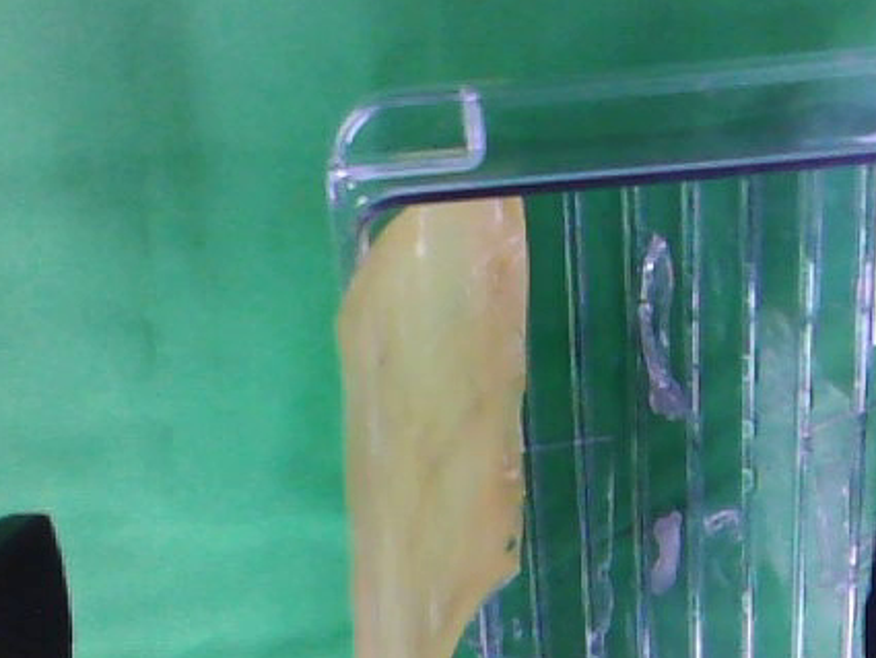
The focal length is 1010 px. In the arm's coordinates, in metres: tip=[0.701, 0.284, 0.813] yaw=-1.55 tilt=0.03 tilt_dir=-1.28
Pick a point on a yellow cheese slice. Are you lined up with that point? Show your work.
Yellow cheese slice: at (431, 326)
Where the gripper would land: (452, 401)
Error right in the picture: about -0.003 m
Error up in the picture: about 0.012 m
Picture right, in the arm's axes = (cos(yaw), sin(yaw)) = (cos(-1.55), sin(-1.55)) = (0.021, -1.000)
Picture up, in the arm's axes = (-sin(yaw), cos(yaw)) = (1.000, 0.021)
Move = error right * picture right + error up * picture up = -0.003 * (0.021, -1.000) + 0.012 * (1.000, 0.021) = (0.012, 0.003) m
Target = tip + move = (0.701, 0.284) + (0.012, 0.003) = (0.713, 0.287) m
Distance to move = sqrt(0.012^2 + 0.003^2) = 0.012 m
Lined up (within 0.02 m)? 0.012 < 0.02, so yes
